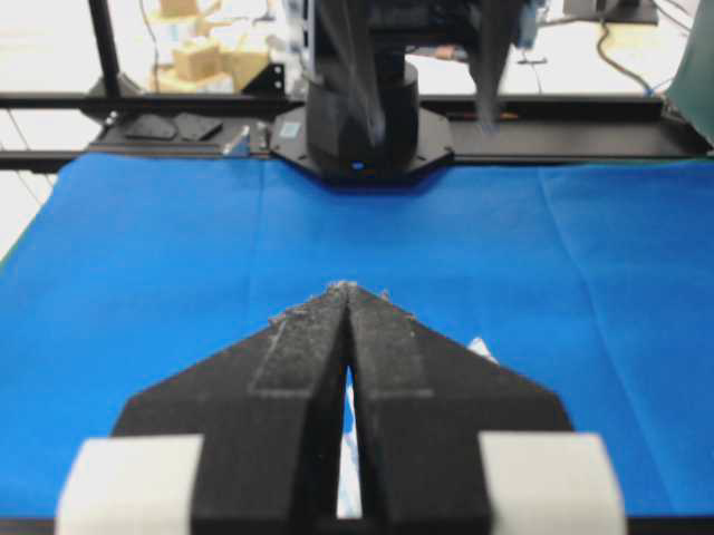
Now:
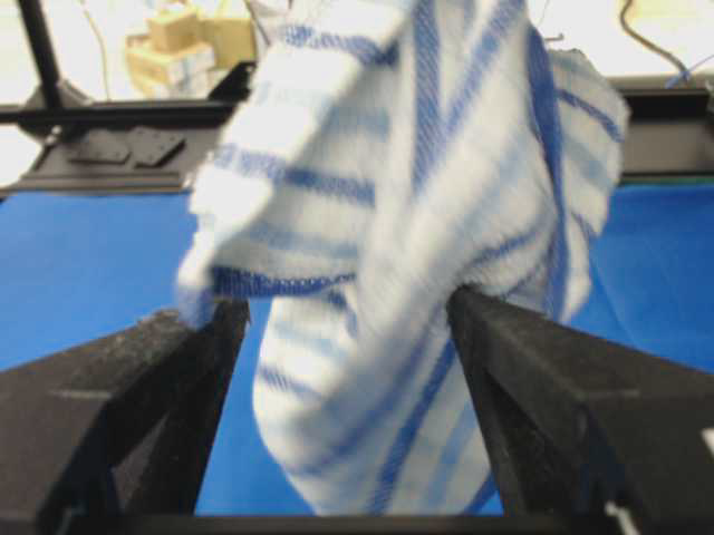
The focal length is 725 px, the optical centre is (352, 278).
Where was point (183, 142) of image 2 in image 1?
[220, 125]
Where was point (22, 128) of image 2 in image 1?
[84, 112]
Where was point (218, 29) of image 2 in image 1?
[236, 62]
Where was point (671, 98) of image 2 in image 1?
[632, 104]
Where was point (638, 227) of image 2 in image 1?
[595, 195]
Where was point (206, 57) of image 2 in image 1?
[225, 86]
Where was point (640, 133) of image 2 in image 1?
[607, 130]
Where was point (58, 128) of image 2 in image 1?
[115, 113]
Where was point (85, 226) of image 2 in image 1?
[144, 180]
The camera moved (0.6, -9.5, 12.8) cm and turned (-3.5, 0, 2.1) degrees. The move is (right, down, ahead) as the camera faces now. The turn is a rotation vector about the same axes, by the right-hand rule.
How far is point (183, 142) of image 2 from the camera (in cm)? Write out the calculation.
Same point in image 1: (220, 125)
Lens distortion: small
Without the rotation = (220, 125) rotated by (3.5, 0, -2.1) degrees = (212, 83)
Parallax in y = 83 − 142 = -59 px
Pixels from centre = 83 − 278 = -195 px
Depth = (focal length × move down − pixels from centre × move ahead) ÷ parallax = (725 × (-9.5) − (-195) × 12.8) ÷ (-59) = (-6887.5 − (-2496)) ÷ (-59) = -4391.5 ÷ (-59) = 74.4 cm
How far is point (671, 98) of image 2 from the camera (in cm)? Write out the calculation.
Same point in image 1: (632, 104)
Lens distortion: small
Without the rotation = (632, 104) rotated by (3.5, 0, -2.1) degrees = (629, 46)
Parallax in y = 46 − 98 = -52 px
Pixels from centre = 46 − 278 = -232 px
Depth = (focal length × move down − pixels from centre × move ahead) ÷ parallax = (725 × (-9.5) − (-232) × 12.8) ÷ (-52) = (-6887.5 − (-2969.6)) ÷ (-52) = -3917.9 ÷ (-52) = 75.3 cm
